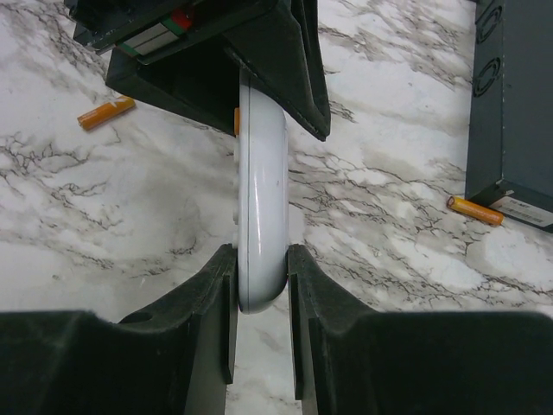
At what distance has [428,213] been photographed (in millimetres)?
271

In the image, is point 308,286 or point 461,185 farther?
point 461,185

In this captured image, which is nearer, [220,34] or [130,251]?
[220,34]

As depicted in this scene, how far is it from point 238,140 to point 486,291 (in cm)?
22.7

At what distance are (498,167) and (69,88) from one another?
0.335 meters

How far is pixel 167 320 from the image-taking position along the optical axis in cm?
7.1

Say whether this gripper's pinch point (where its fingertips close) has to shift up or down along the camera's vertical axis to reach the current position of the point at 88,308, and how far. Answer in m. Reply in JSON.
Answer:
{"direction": "down", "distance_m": 0.041}

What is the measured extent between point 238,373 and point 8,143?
8.88 inches

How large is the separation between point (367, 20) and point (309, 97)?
0.269 metres

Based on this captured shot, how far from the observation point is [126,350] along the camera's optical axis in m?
0.044

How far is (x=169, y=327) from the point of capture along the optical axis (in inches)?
2.48

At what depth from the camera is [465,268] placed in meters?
0.257

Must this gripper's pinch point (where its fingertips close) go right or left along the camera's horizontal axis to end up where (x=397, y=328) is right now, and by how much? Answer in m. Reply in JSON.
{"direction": "right", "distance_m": 0.018}

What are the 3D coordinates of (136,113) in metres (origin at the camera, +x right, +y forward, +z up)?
(-0.112, 0.265, 0.075)

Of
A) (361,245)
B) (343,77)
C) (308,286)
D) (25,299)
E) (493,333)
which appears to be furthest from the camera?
(343,77)

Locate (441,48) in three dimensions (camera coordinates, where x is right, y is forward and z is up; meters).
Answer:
(0.173, 0.357, 0.170)

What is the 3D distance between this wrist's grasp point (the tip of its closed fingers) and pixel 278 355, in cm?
9.5

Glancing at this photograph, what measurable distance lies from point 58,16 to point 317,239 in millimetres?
294

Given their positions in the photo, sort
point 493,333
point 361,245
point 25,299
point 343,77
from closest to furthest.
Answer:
1. point 493,333
2. point 25,299
3. point 361,245
4. point 343,77

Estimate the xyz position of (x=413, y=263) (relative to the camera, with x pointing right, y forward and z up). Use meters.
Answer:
(0.100, 0.252, -0.040)

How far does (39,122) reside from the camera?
0.249m

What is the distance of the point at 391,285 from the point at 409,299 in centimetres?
1.5

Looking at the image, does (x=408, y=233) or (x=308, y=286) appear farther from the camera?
(x=408, y=233)

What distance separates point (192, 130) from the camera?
26.7cm

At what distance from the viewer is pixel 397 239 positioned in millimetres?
257

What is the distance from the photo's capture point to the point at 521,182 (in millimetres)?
241

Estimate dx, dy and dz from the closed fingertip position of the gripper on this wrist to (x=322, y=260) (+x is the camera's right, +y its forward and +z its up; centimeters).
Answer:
(3.7, 9.2, -1.7)
